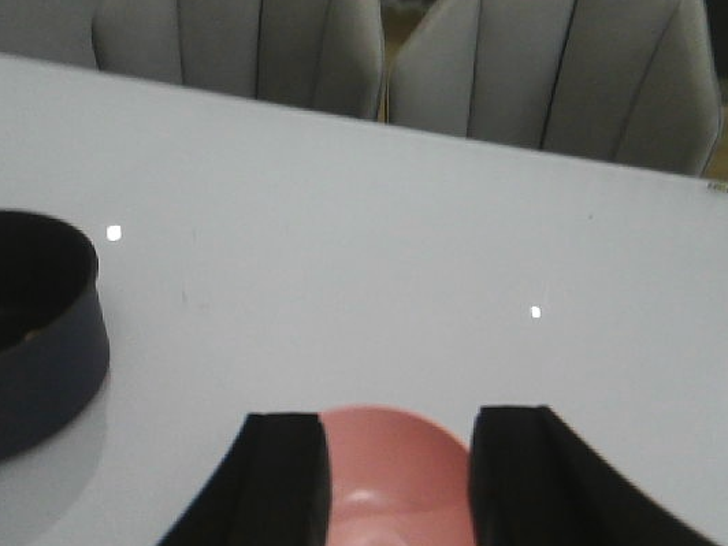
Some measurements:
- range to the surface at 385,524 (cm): 38
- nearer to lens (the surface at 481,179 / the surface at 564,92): surface at 481,179
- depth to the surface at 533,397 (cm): 49
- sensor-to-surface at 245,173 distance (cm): 75
